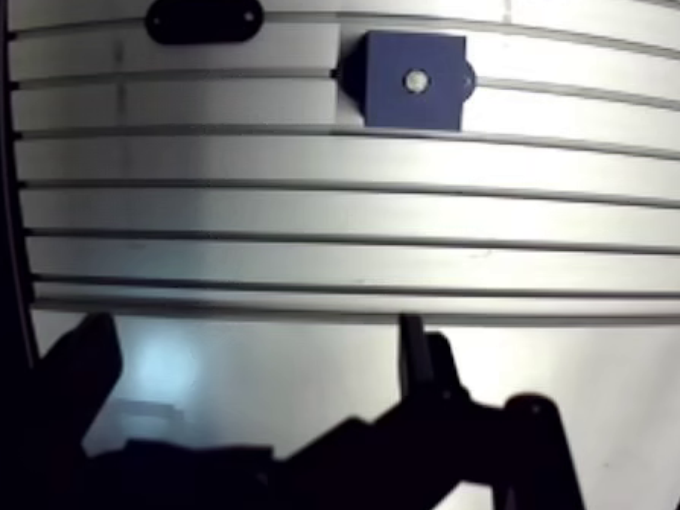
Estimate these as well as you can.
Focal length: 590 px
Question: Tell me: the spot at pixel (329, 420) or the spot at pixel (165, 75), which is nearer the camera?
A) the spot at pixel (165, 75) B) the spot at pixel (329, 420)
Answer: A

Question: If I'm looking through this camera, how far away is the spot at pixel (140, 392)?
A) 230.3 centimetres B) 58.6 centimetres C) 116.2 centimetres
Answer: B

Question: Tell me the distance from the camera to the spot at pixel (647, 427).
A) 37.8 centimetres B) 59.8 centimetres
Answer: B

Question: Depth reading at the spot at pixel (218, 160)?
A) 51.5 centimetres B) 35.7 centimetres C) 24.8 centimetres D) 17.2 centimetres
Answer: A

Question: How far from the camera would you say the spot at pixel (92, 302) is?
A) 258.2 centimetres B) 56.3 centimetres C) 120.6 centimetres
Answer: B

